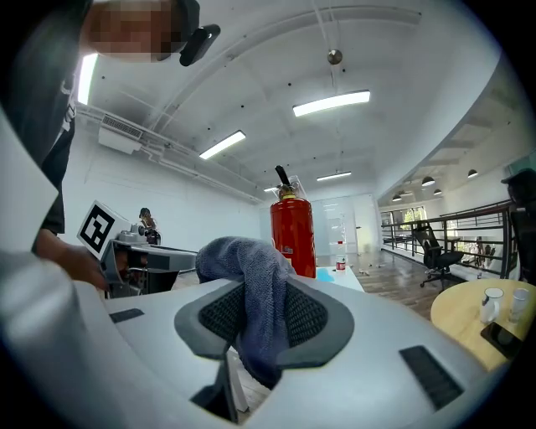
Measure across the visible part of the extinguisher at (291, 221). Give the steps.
Physical size ≈ 11.3 cm
Edge pixels: (271, 223), (311, 220)
Apparent size = √((311 − 271)² + (223 − 220)²) = 40 px
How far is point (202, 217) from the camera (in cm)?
382.2
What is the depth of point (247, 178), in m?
5.303
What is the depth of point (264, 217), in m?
6.137
